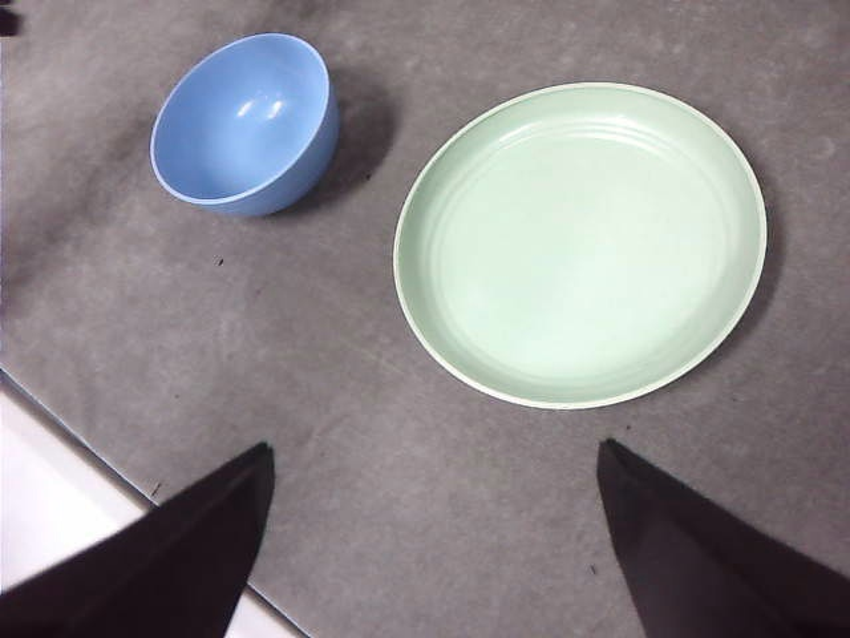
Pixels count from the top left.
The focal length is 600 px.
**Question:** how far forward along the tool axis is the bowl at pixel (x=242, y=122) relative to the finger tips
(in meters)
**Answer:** Around 0.378 m

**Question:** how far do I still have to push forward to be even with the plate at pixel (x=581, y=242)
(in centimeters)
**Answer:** Around 24.4 cm

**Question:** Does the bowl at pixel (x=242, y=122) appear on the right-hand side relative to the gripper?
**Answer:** No

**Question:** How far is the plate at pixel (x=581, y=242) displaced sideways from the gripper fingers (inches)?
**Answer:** Right 3.4 in

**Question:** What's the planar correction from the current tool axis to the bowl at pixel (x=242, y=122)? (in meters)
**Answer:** Left 0.148 m; up 0.044 m

